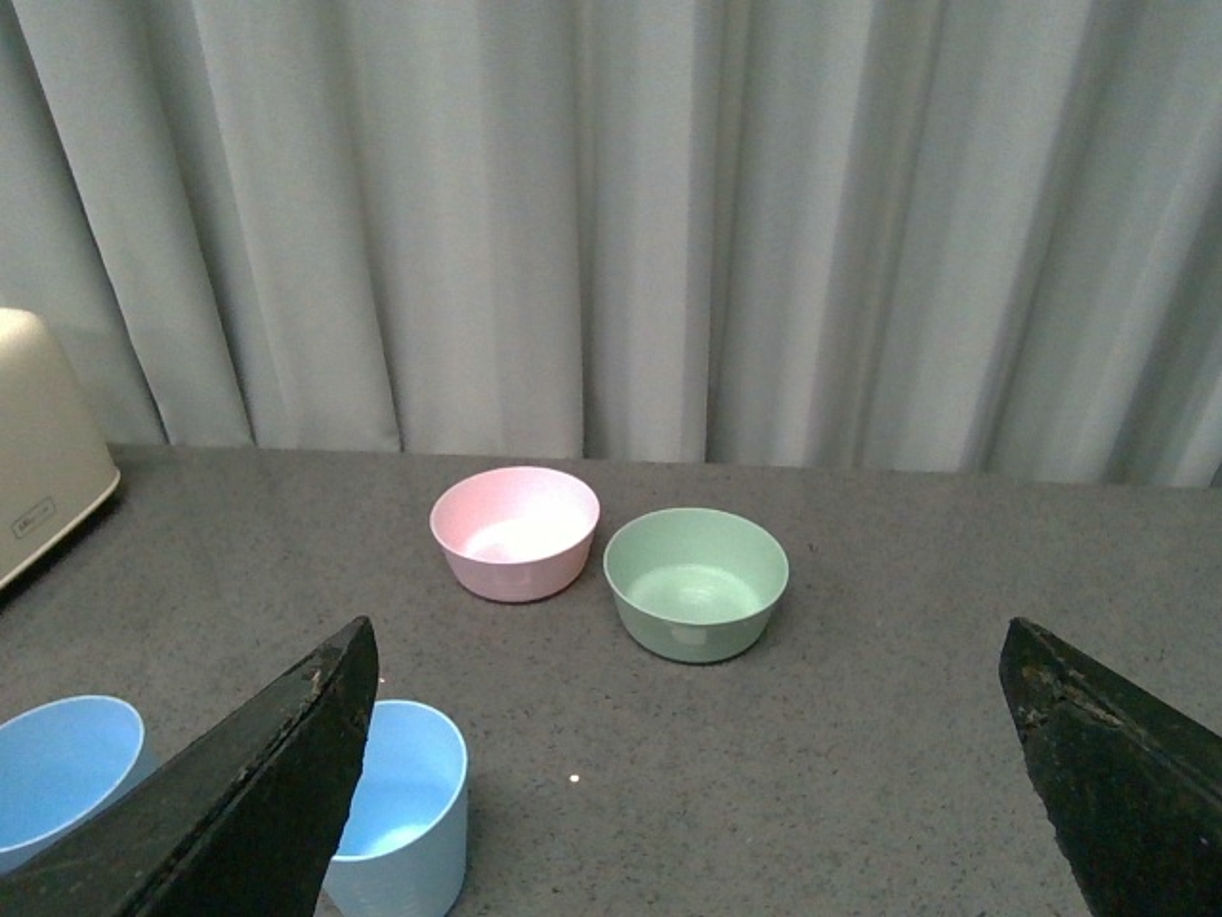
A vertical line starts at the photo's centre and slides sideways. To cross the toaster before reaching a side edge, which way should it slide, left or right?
left

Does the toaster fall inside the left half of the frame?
yes

